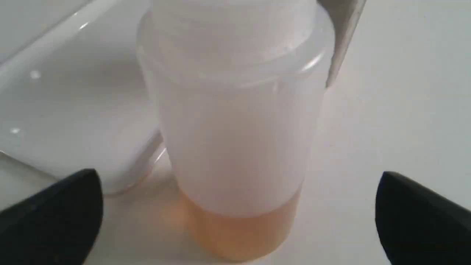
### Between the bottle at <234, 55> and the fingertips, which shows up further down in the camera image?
the fingertips

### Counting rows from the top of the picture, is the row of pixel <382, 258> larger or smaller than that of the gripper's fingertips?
larger

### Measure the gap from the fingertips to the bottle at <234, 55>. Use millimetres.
52 mm

